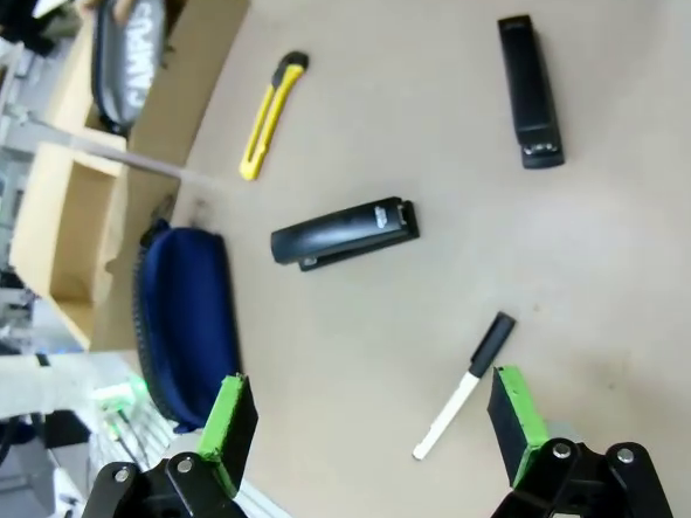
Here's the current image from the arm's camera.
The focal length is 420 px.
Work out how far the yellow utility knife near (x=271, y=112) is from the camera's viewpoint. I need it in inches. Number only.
16.7

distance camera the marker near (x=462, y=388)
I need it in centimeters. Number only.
30.3

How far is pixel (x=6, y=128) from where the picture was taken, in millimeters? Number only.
2431

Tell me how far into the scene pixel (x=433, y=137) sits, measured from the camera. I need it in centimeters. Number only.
33.8

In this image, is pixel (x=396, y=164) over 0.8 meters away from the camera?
Nope

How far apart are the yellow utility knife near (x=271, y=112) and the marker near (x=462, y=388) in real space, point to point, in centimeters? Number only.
32.2

